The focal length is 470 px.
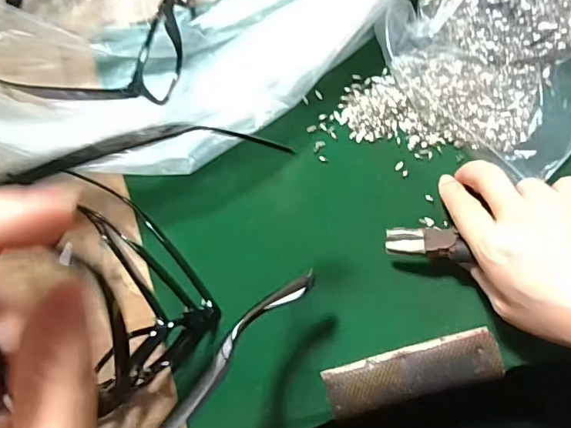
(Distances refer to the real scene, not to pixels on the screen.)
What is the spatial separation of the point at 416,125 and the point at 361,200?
2.55 inches

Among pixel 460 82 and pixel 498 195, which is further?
pixel 460 82

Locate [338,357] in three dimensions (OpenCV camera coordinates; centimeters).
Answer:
(3.8, 10.1, 32.1)

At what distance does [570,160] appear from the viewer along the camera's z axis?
0.997ft

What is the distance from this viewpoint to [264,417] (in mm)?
321

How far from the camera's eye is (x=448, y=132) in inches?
12.65

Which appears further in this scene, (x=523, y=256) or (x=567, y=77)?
(x=567, y=77)

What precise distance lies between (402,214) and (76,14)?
0.980ft

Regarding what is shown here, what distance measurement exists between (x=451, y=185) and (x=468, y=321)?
0.09m

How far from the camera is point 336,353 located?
1.057 feet

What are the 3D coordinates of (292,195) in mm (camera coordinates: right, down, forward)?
(6, -13, 340)

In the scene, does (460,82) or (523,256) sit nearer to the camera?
(523,256)

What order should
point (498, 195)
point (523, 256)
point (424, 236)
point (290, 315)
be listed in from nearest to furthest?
point (523, 256), point (498, 195), point (424, 236), point (290, 315)

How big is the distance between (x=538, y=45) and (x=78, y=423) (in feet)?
1.08

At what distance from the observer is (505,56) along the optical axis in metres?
0.31

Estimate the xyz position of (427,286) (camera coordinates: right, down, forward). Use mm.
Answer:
(99, 51, 316)

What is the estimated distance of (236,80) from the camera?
33.6cm

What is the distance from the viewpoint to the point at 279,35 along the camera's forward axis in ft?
1.06

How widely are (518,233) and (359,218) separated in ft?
0.37

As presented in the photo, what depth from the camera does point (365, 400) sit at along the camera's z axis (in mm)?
311

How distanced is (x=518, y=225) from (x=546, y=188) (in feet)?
0.14

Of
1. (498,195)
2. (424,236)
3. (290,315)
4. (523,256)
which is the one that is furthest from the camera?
(290,315)

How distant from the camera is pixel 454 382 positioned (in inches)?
11.89
